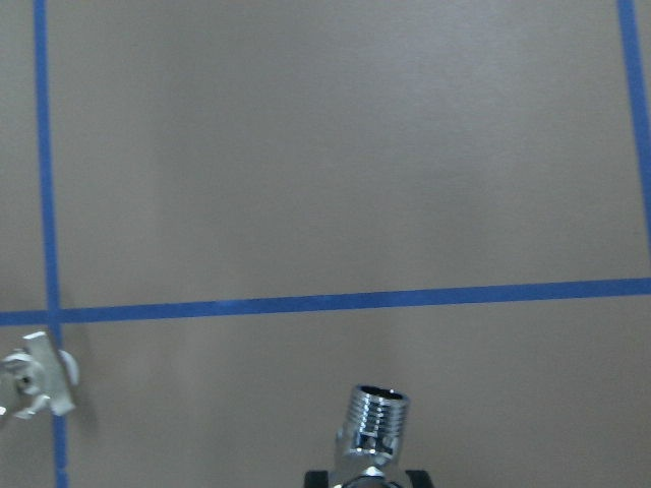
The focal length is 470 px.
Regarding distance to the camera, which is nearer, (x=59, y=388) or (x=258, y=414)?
(x=59, y=388)

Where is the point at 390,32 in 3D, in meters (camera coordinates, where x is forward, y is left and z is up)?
(0.308, -0.042, 0.138)

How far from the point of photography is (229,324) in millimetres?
310

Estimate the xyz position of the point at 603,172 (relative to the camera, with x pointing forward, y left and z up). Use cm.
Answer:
(28.6, -16.9, 4.3)

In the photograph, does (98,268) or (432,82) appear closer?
(432,82)

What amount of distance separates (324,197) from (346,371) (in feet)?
0.370

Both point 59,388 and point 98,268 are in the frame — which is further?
point 98,268

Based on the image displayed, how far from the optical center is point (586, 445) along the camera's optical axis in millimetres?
277

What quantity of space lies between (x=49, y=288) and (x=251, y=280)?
0.481 ft

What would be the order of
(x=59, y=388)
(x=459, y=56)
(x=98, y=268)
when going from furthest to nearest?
(x=98, y=268) > (x=459, y=56) > (x=59, y=388)

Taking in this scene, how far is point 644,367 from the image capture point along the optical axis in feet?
0.905

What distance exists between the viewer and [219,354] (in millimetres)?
310

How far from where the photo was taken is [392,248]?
299mm

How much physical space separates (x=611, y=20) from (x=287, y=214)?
0.236m

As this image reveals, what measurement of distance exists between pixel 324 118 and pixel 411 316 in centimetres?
14.1

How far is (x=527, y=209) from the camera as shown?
290mm

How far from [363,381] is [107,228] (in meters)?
0.203

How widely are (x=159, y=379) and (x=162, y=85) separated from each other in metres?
0.202

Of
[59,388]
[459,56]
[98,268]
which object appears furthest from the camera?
[98,268]

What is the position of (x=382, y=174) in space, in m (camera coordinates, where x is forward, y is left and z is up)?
(0.303, -0.037, 0.044)

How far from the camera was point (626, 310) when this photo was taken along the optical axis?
27.9 cm

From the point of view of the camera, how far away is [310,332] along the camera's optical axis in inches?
11.93

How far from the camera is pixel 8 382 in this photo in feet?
0.842
